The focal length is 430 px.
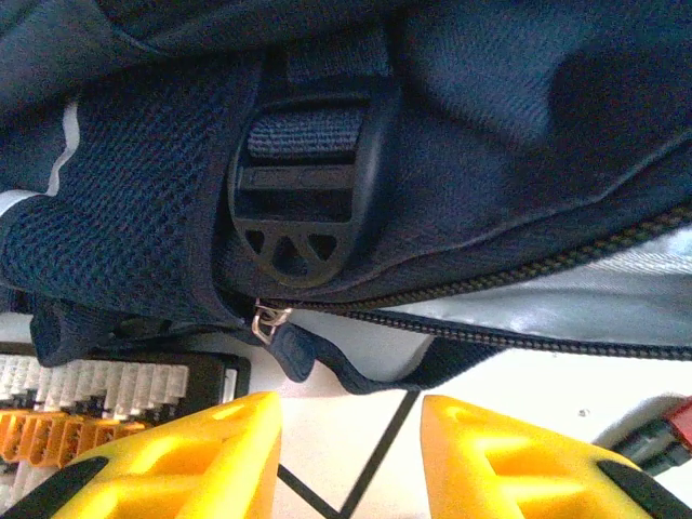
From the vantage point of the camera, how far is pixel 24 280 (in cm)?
11.0

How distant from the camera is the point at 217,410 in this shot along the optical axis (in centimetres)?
8.2

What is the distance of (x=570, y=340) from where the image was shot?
0.089 m

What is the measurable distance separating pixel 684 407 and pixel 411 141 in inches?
3.99

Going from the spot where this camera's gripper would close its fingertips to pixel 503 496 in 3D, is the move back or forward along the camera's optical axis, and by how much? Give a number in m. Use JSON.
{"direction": "back", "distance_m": 0.038}

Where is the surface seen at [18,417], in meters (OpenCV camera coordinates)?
(-0.120, 0.057, 0.156)

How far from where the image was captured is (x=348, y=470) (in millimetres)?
137

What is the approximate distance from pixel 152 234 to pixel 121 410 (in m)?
0.091

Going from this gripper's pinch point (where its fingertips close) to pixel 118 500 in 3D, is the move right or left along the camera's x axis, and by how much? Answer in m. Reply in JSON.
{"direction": "left", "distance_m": 0.032}

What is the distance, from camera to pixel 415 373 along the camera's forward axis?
0.448 ft

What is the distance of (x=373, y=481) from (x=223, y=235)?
0.093 meters

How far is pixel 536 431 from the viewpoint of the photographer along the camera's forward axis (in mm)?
73

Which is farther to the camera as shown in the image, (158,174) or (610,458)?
(158,174)

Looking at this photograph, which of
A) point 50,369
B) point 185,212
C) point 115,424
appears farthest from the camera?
point 50,369

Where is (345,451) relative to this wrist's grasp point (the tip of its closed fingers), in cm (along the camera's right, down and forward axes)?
(-0.1, 2.7, 4.5)

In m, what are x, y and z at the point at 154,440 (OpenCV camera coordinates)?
(-0.031, 0.029, 0.070)

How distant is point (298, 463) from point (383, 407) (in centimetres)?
3.5

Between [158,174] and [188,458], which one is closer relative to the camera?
[188,458]

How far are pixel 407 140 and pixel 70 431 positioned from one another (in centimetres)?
15.1

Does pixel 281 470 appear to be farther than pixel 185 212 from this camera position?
Yes

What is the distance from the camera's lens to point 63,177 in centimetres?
11.0

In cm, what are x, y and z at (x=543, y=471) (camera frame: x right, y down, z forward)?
(3.3, 3.5, 7.0)

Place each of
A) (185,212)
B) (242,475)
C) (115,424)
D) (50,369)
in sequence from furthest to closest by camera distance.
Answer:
(50,369), (115,424), (185,212), (242,475)

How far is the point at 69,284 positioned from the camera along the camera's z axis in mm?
103

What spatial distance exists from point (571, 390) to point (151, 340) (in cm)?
14.4

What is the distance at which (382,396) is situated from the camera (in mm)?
140

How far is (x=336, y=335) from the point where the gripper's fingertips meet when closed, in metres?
0.056
